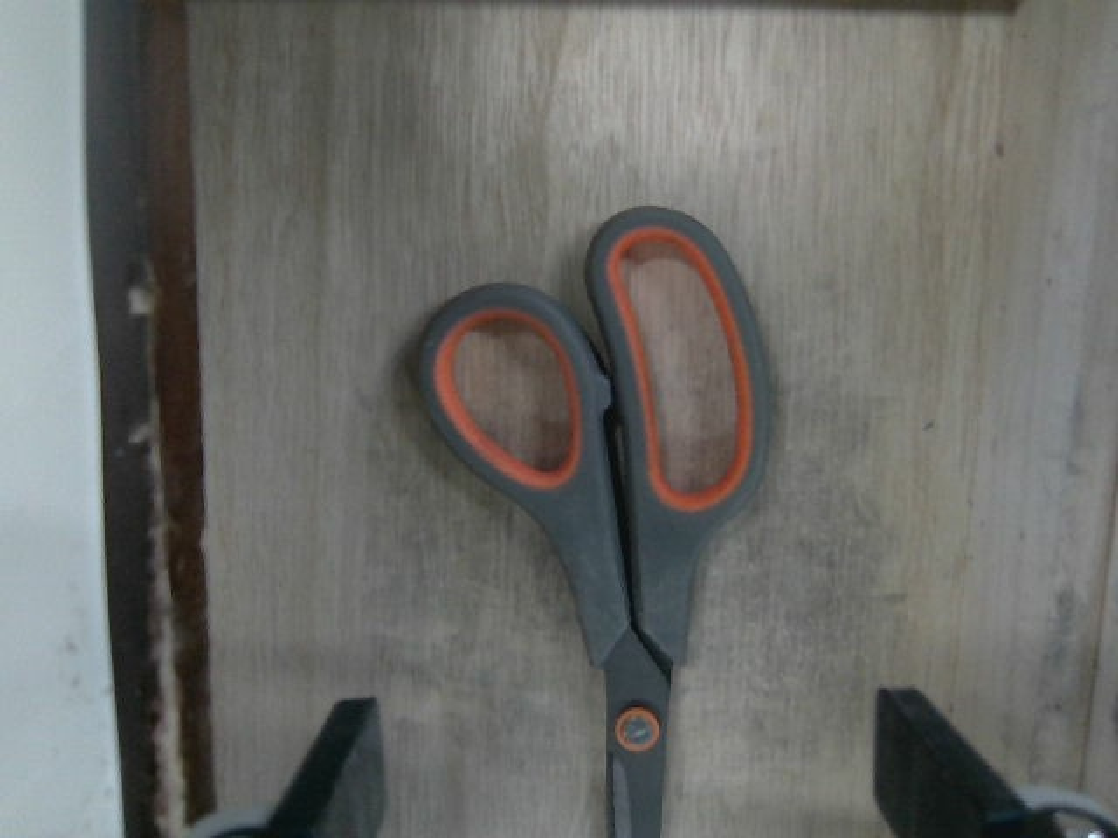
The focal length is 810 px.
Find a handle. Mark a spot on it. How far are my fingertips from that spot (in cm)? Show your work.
Where the fingertips would meet: pixel (623, 713), depth ≈ 16.0 cm
Handle: pixel (673, 522), depth ≈ 18.6 cm
Forward = object depth − fingertip depth = 18.6 − 16.0 = 2.6 cm
Right of the fingertips ≈ 1.3 cm
Down from the fingertips ≈ -3.5 cm
Straight-line distance = √(forward² + right² + down²) = √(2.6² + 1.3² + (-3.5)²) = 4.5 cm
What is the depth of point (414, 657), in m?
0.20
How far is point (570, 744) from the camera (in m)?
0.20
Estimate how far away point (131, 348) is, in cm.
10.8
